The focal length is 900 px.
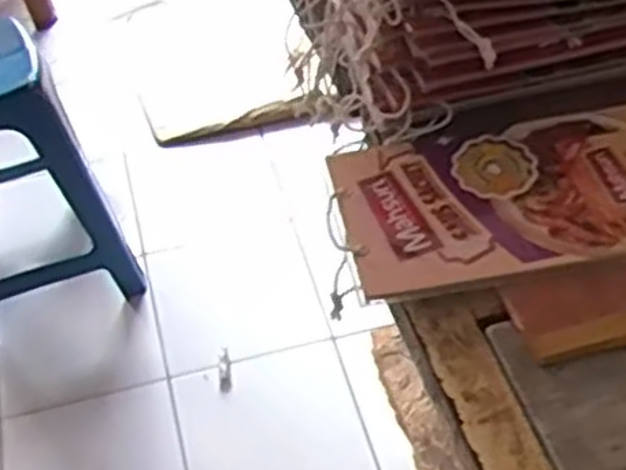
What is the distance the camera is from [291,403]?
5.136 feet

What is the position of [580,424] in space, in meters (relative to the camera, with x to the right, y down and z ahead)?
(0.139, 0.099, 0.471)

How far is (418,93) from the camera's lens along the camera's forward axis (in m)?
0.60

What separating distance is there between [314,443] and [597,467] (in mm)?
1090

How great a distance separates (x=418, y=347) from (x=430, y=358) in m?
0.01

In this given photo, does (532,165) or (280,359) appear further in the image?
(280,359)

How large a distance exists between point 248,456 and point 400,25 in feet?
3.50

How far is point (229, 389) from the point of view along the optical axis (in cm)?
158.9

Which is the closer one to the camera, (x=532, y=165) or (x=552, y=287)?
(x=552, y=287)

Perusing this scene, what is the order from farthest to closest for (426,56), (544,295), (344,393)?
(344,393) > (426,56) > (544,295)

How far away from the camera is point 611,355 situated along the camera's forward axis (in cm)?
49.6

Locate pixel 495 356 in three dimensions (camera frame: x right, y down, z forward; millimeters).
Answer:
(101, 68, 503)

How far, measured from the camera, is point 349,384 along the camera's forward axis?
5.156 ft

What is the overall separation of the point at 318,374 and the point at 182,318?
1.784 ft

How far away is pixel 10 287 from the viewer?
166.1 cm

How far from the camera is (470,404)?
0.49 m

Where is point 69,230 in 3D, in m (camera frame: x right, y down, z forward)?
(-0.535, -0.009, 1.953)

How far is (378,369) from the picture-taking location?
1590mm

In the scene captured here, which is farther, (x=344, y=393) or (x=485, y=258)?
(x=344, y=393)

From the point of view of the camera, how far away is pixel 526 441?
469mm

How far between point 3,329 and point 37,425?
0.743 feet

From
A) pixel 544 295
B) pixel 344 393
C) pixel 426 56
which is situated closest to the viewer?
pixel 544 295

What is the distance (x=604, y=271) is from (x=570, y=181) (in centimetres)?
7.5
